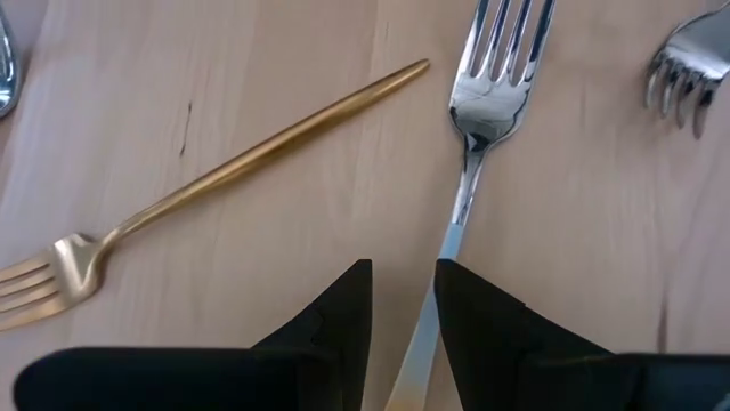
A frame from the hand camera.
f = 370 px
**Question:** what correction lines the end effector up with the gold fork at pixel column 54, row 280? horizontal and vertical
**Answer:** 123 mm to the left, 14 mm down

**Question:** After going 20 mm forward, am I still short of the silver fork at pixel column 487, row 106? Reply YES or NO.
**Answer:** YES

**Question:** Tell me whether the silver fork at pixel column 487, row 106 is left or right of the end effector.
**Answer:** right

**Question:** What's the along-axis gap between the gripper tips and the gold fork at pixel column 54, row 280?
**Answer:** 18 mm

